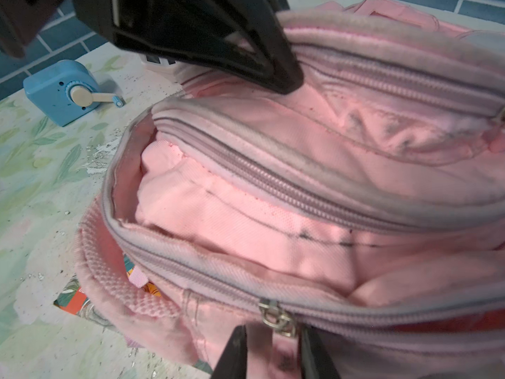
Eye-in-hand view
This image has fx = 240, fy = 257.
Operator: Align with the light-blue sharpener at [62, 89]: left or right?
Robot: Confirmed: left.
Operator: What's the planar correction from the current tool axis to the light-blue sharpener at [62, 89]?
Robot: It's 30.1 centimetres left and 6.8 centimetres up.
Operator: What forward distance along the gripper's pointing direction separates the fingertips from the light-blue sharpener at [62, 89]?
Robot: I'd say 32.1 centimetres.
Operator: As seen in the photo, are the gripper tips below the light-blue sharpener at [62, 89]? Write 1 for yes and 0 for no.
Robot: 1.
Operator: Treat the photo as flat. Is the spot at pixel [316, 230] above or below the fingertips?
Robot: The spot at pixel [316, 230] appears above the fingertips in the photo.
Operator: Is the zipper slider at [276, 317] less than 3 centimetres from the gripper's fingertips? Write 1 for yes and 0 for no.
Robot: 1
